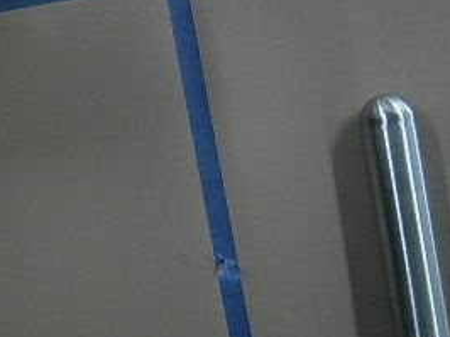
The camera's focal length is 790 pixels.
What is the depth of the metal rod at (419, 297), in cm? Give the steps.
True size ≈ 1.9 cm
Endpoints: (399, 302), (444, 293)
Apparent size = √((444 − 399)² + (302 − 293)²) = 46 px
Depth = focal length × true size / apparent size = 790 × 1.9 / 46 = 32.6 cm
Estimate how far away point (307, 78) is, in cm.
34.7
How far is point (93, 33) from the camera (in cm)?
34.5
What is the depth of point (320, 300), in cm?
34.7
